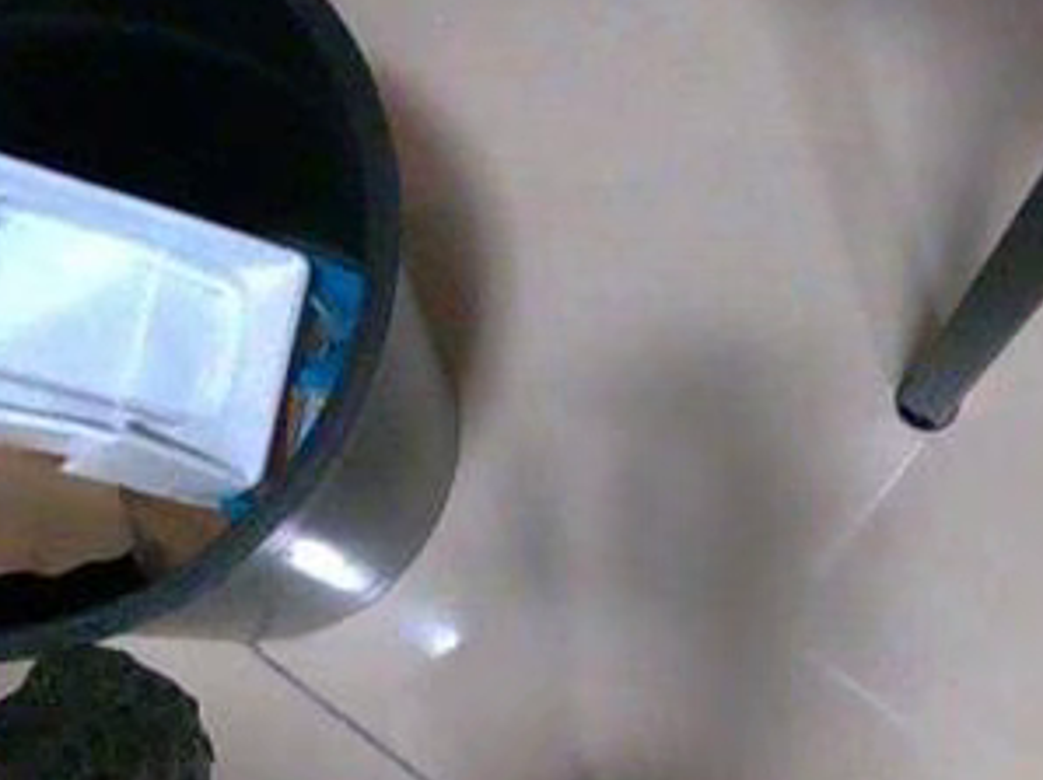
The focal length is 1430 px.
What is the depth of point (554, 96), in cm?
65.5
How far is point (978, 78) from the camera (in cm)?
63.5
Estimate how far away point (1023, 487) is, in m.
0.621
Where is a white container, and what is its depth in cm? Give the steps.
Location: (103, 330)
Endpoints: (52, 453), (132, 196)
Apparent size = sqrt((132 - 52)^2 + (453 - 196)^2) = 269 px
Physical size ≈ 10.3 cm
Depth = focal length * physical size / apparent size = 1430 * 10.3 / 269 = 54.8 cm
